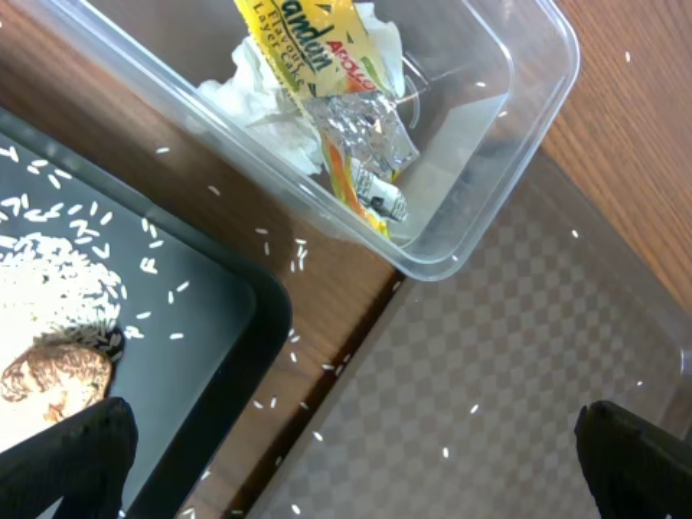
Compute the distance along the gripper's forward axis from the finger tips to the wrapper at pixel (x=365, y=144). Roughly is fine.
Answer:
16 centimeters in the pointing direction.
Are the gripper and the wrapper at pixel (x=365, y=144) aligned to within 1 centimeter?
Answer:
No.
